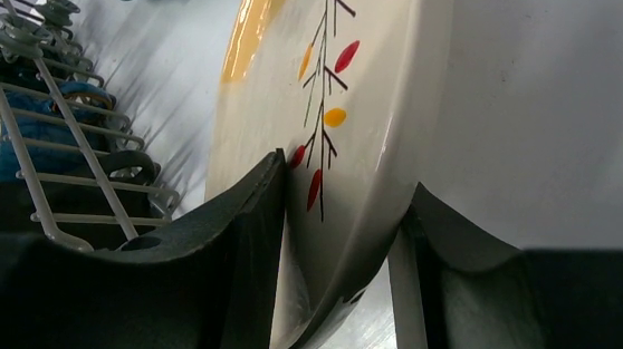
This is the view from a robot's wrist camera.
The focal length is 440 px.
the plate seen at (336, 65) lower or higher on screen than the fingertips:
higher
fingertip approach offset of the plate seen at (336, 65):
0.012 metres
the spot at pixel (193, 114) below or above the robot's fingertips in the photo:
above
